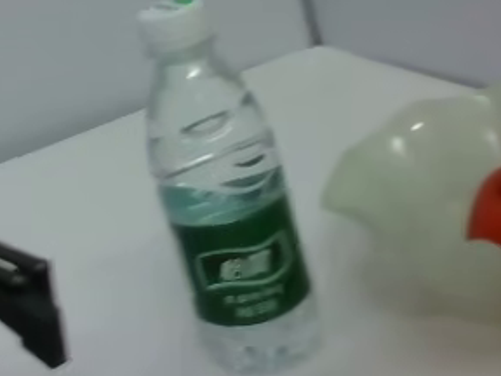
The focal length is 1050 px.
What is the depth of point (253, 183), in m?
0.47
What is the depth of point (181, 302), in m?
0.58
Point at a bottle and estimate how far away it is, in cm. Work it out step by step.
Position in the image: (216, 166)
Edges: (166, 2), (276, 367)
Size in the image = √((276 - 166)² + (367 - 2)²) = 381 px
Physical size ≈ 17.8 cm
Distance from the camera = focal length · physical size / size in the image = 1050 · 17.8 / 381 = 49.1 cm
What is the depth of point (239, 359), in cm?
49.6
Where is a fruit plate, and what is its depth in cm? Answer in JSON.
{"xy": [409, 181], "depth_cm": 58.3}
